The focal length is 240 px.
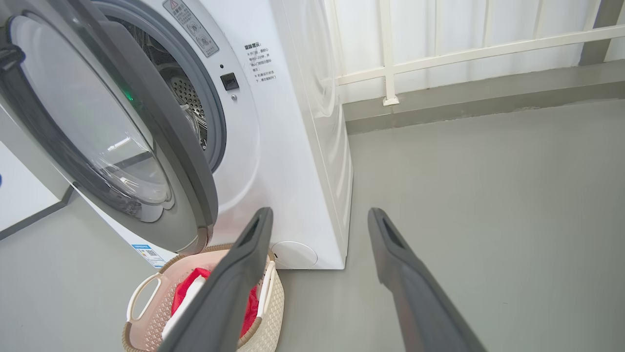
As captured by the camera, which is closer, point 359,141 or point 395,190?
point 395,190

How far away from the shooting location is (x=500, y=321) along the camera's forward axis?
389mm

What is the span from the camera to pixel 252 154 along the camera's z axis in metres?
0.41

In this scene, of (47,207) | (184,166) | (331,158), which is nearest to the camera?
(184,166)

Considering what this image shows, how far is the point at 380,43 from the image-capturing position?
1030mm

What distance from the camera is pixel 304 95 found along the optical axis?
357 millimetres

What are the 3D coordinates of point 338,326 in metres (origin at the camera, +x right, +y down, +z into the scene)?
(0.052, 0.287, 0.456)

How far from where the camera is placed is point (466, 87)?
106.0 centimetres

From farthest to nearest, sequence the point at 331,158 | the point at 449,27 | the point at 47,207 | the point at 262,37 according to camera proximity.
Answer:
the point at 47,207, the point at 449,27, the point at 331,158, the point at 262,37

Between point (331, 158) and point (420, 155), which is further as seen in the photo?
point (420, 155)

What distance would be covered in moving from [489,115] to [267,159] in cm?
98.6

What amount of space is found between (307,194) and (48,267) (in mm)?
1170

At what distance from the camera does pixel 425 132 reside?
96.2 centimetres

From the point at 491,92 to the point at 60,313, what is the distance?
1.69 meters

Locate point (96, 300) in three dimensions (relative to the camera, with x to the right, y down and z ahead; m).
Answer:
(-0.630, 0.366, 0.682)

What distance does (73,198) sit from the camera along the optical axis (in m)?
1.42

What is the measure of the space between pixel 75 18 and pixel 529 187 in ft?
2.84

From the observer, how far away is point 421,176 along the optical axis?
2.473 ft

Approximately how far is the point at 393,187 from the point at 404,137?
32.0 cm

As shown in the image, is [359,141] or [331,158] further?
[359,141]

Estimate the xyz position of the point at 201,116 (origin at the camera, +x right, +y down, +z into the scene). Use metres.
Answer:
(-0.184, -0.100, 0.404)

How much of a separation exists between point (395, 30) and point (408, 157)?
0.57 metres

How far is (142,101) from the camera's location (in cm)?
20.2
